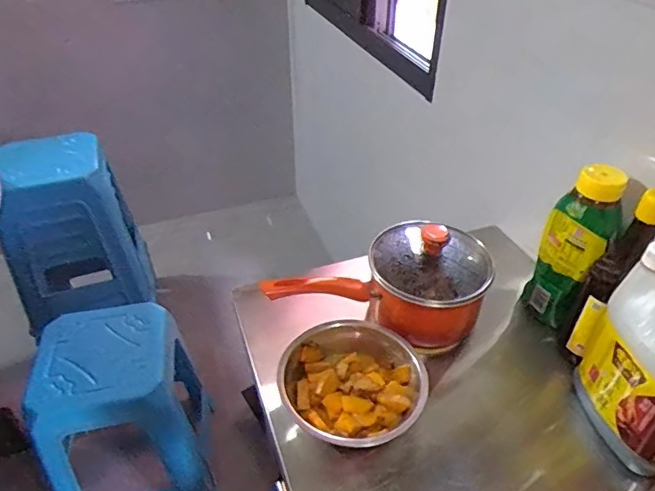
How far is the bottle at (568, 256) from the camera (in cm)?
67.3
